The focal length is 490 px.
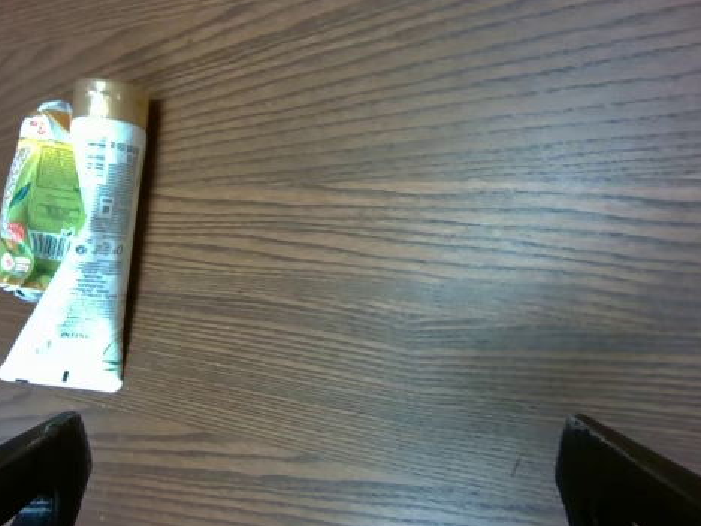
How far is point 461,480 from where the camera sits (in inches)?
10.29

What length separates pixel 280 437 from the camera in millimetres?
298

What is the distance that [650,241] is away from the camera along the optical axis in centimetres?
23.3

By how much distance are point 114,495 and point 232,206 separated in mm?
232

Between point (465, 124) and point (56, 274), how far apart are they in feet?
0.87

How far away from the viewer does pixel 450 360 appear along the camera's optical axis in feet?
0.86

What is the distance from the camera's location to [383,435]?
27.6 centimetres

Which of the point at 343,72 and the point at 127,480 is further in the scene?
the point at 127,480

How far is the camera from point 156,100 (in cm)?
33.5

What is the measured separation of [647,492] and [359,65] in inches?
10.28

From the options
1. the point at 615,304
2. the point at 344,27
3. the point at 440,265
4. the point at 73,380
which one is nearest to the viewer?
the point at 615,304

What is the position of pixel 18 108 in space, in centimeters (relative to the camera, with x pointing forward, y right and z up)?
(38.7, -27.9, 13.0)

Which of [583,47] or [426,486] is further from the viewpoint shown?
[426,486]

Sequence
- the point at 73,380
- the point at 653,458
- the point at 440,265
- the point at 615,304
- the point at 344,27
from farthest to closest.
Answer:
the point at 73,380 > the point at 344,27 > the point at 440,265 > the point at 615,304 > the point at 653,458

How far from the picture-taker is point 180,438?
32.4 centimetres

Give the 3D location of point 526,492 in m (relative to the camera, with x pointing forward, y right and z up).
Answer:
(0.250, 0.089, -0.116)

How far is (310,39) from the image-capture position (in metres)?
0.29

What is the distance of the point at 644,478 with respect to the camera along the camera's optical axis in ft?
0.24

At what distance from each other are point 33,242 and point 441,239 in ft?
0.90

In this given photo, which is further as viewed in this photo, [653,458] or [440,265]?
[440,265]

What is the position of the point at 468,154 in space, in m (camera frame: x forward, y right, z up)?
(0.262, 0.062, 0.058)

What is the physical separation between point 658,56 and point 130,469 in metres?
0.40

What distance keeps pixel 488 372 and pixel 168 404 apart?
8.44 inches
